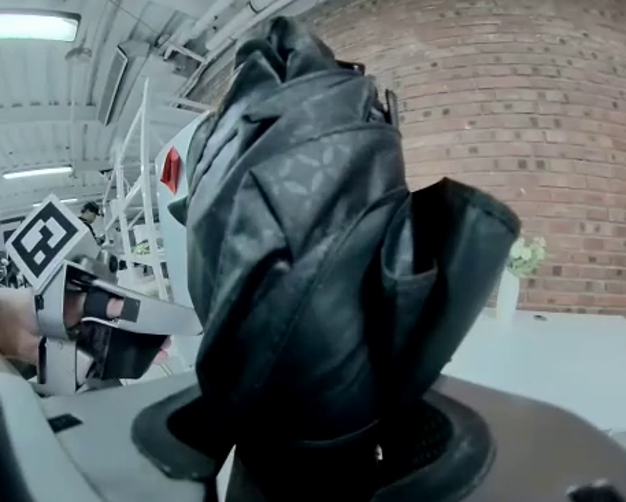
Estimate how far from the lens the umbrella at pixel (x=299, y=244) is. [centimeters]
6.3 cm
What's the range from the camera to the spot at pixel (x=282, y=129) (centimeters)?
6.4 cm
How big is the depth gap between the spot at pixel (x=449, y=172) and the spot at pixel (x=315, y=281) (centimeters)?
68.2 cm
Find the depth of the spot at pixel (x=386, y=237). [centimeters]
6.5 cm
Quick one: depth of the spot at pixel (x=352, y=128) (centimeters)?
6.4 cm
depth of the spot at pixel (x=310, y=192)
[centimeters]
6.3 cm
